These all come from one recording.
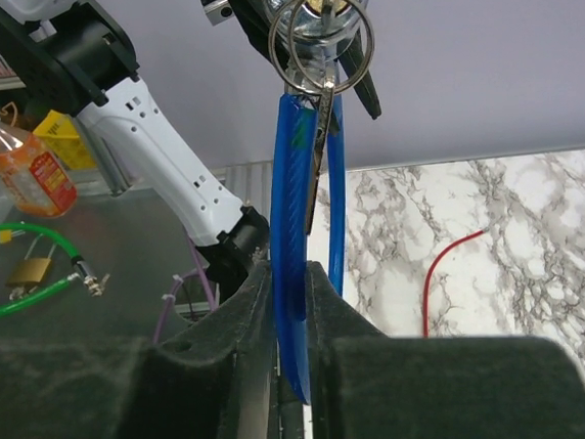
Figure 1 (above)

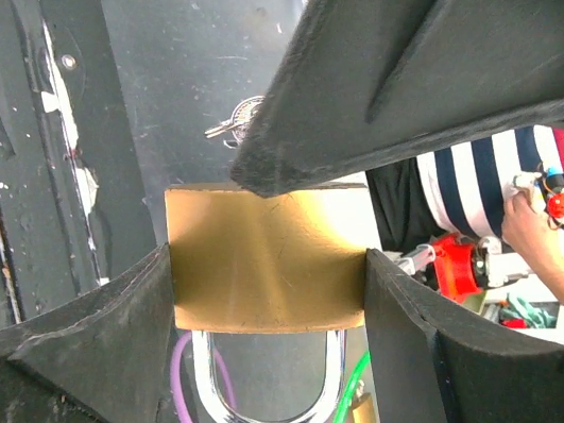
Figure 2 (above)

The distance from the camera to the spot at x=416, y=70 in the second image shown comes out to 8.3 centimetres.
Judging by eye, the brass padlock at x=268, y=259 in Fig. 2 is 13.2 centimetres from the camera.
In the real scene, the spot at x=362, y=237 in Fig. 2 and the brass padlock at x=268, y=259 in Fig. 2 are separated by 3.1 centimetres, point to point.
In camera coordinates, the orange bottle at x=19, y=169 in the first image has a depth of 65.5 centimetres.
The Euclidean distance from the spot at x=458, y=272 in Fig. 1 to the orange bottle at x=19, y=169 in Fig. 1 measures 70.3 centimetres.
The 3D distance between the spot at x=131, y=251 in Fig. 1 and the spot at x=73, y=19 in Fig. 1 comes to 38.5 centimetres.
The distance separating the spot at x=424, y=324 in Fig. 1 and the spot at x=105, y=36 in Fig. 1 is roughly 49.7 centimetres.
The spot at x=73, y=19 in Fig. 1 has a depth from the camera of 37.8 centimetres.
